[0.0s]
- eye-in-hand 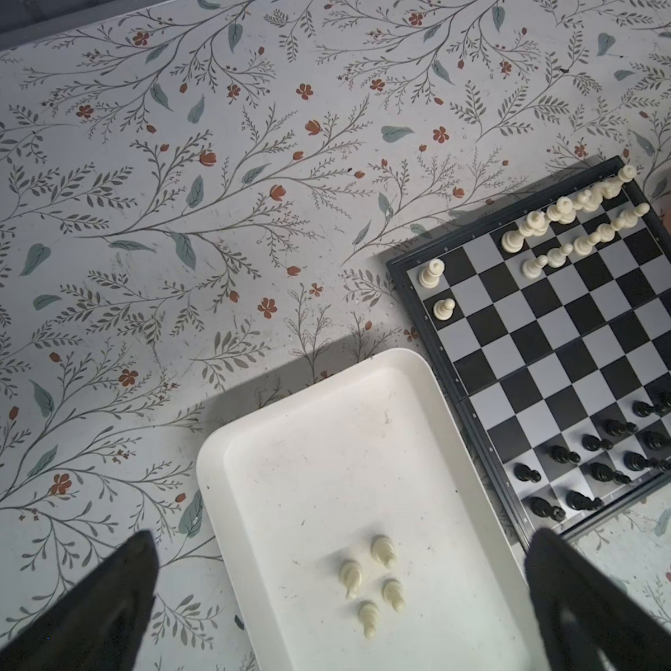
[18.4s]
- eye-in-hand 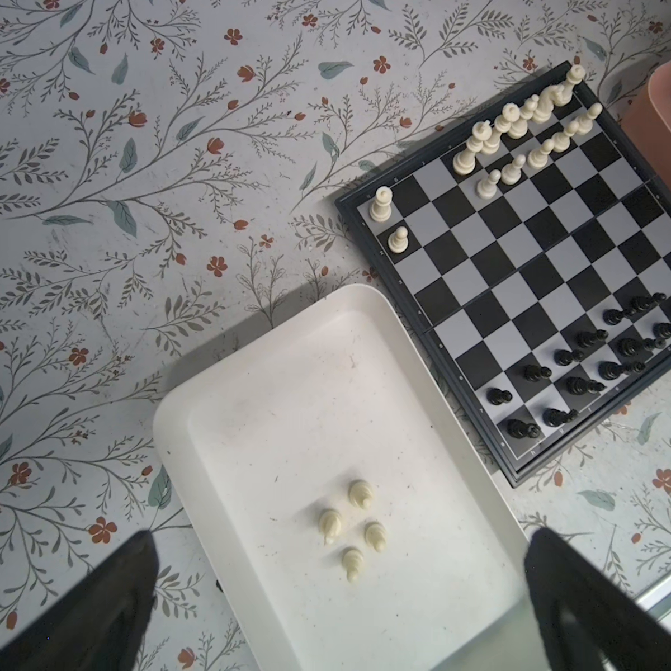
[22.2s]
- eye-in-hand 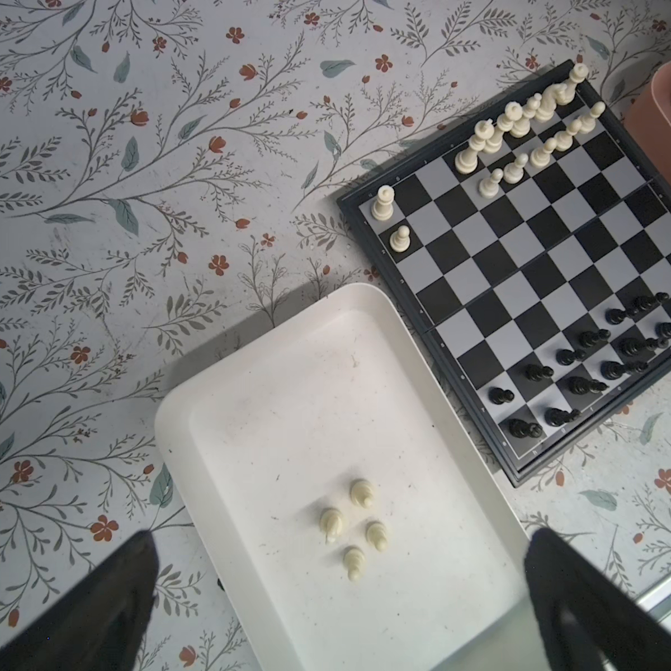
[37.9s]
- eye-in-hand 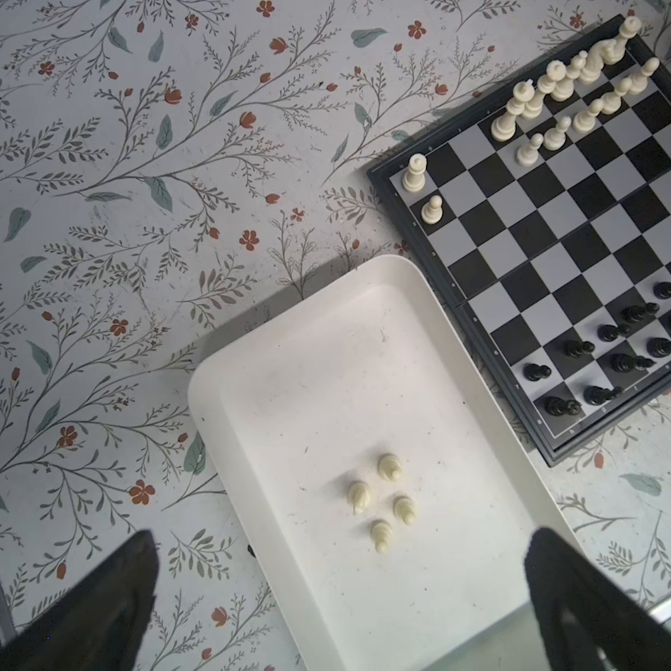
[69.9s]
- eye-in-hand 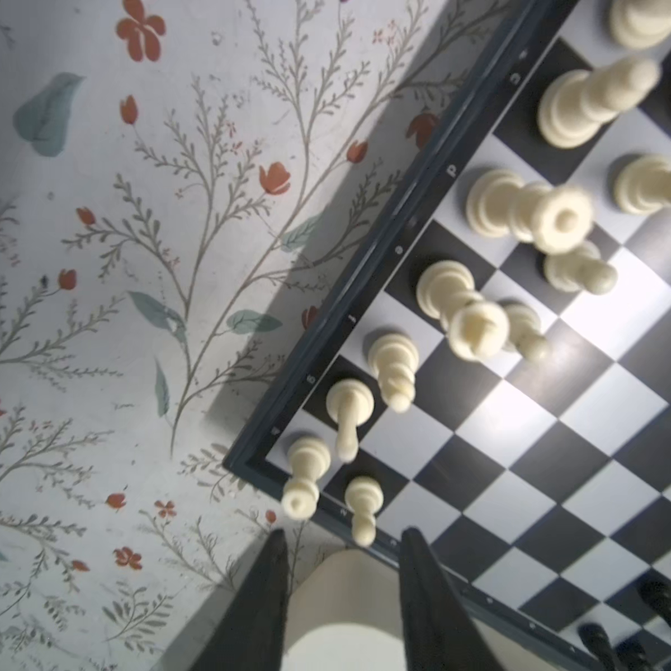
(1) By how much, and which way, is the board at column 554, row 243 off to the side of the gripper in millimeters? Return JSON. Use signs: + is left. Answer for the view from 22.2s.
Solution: {"left_mm": -177}
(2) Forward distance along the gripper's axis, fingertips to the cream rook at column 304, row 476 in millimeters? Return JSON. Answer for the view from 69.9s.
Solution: {"result_mm": 43}
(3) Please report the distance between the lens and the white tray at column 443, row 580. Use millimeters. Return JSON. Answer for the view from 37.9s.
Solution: {"result_mm": 273}
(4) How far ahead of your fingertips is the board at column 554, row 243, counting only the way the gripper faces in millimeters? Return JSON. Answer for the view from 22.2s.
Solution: {"result_mm": 242}
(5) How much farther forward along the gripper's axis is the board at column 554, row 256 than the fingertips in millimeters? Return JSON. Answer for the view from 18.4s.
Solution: {"result_mm": 237}
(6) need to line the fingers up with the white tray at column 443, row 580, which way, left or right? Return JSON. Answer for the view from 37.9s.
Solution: {"result": "right"}
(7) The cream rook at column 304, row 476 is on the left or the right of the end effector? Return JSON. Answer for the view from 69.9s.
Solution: {"result": "left"}
